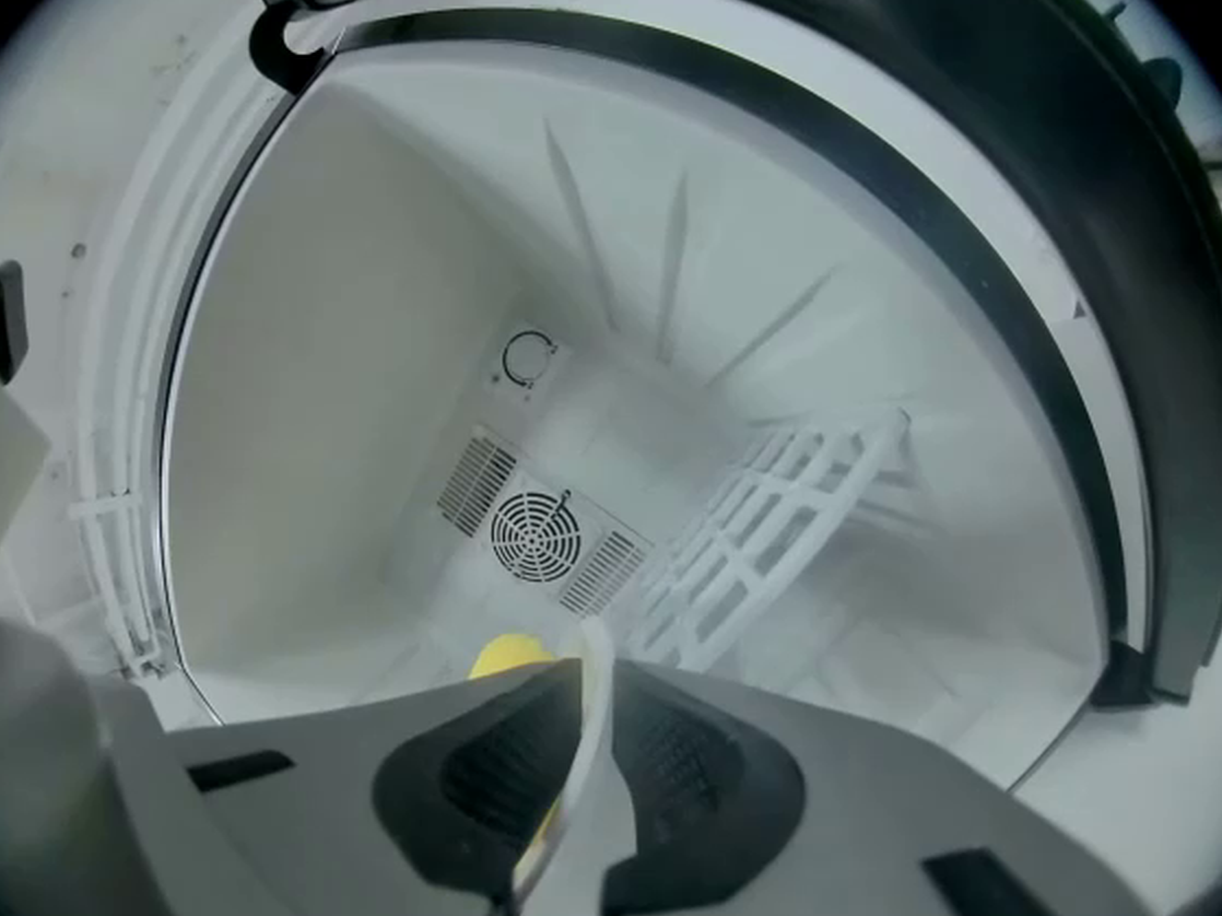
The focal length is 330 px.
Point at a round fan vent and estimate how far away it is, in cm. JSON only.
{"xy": [532, 527], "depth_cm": 28.1}
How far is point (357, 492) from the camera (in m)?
0.236
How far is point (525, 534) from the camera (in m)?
0.282
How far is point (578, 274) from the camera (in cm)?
15.9
